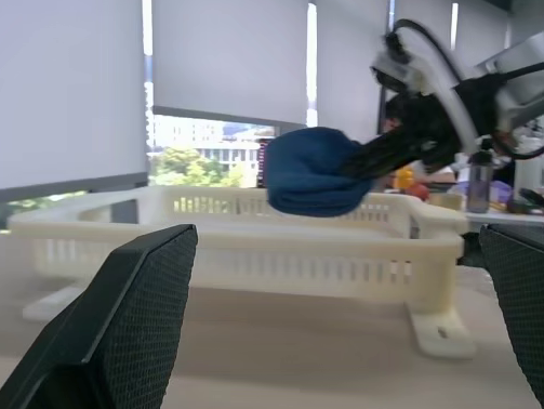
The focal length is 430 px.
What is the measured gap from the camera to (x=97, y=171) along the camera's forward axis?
1091 millimetres

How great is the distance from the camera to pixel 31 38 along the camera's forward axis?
0.905 m

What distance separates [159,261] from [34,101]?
3.268ft

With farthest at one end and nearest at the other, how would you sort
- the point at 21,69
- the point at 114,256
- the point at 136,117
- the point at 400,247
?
the point at 136,117 > the point at 21,69 > the point at 400,247 > the point at 114,256

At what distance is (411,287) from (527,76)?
0.177 m

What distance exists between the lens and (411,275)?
275mm

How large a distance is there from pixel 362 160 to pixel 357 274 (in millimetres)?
94

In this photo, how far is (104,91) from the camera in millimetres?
1089

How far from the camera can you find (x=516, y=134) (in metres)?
0.317

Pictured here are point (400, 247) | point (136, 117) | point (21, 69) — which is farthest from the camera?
point (136, 117)

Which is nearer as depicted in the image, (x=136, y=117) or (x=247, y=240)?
(x=247, y=240)

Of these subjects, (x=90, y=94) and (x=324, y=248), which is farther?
(x=90, y=94)

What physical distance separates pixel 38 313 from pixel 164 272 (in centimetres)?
32.7

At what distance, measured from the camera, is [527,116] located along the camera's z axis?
303 millimetres

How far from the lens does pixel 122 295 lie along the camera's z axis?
2.66 inches

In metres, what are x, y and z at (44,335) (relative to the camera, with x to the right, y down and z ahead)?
(-0.033, 0.019, 0.064)

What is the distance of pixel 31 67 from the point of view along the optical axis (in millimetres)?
912

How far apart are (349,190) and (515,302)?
24.8cm

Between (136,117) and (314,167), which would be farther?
(136,117)

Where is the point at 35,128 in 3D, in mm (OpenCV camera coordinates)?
(-501, -162, 930)

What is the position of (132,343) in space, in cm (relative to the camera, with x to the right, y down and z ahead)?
(-2.2, 2.2, 6.9)

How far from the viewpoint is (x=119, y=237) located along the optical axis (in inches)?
11.90

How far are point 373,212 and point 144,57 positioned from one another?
95.8 centimetres
